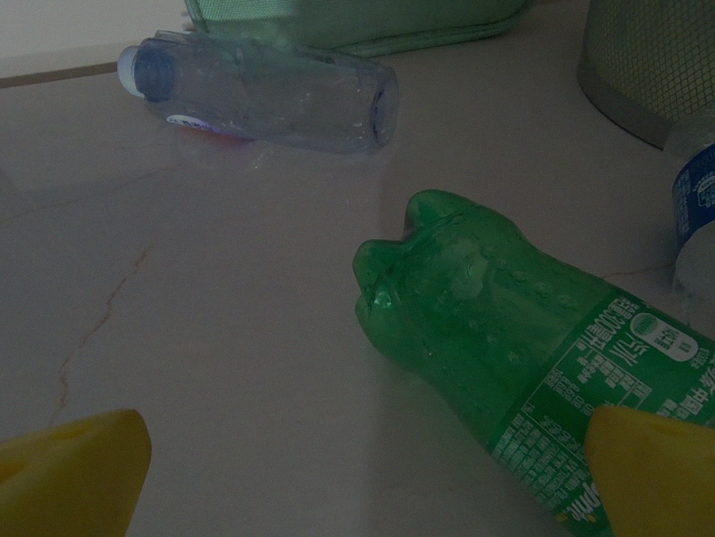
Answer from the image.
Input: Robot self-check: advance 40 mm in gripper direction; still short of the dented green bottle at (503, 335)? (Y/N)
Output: N
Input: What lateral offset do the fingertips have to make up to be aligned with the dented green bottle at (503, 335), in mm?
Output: right by 36 mm
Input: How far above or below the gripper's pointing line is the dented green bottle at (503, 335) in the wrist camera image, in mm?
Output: up by 6 mm
